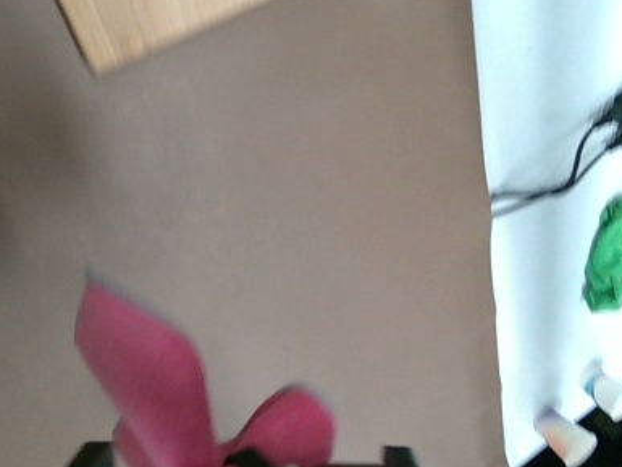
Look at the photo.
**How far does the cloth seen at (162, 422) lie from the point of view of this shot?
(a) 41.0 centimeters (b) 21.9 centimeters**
b

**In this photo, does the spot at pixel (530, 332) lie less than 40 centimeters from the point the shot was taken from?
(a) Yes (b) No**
b

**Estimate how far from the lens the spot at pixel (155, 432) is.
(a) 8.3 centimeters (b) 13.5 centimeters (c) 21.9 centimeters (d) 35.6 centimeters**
c

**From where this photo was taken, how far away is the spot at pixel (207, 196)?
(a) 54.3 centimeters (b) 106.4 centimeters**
a

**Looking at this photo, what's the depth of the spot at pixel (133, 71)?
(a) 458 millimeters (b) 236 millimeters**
a

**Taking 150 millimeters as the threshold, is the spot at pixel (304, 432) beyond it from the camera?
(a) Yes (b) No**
a

